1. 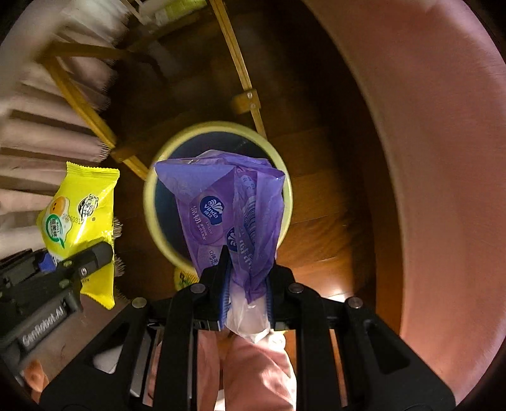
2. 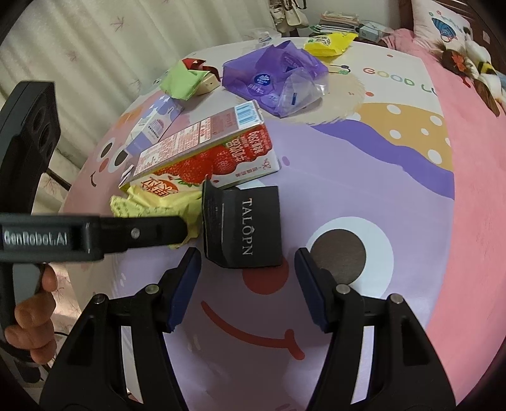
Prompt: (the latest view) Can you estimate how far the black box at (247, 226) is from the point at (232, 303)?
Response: 5.8cm

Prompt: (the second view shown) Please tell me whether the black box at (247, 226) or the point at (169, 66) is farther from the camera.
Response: The point at (169, 66)

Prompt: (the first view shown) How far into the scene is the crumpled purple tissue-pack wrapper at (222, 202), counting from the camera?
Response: 12.1cm

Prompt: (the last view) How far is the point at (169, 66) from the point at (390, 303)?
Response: 74.7cm

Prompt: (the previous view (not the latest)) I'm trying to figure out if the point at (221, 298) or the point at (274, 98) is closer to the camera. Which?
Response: The point at (221, 298)

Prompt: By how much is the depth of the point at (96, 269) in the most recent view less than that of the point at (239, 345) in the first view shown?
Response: 16.8cm

